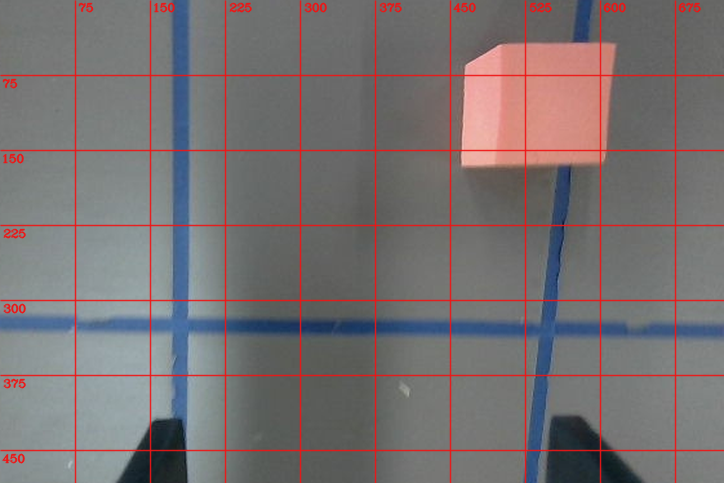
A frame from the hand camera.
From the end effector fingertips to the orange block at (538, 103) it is 22.8 centimeters.
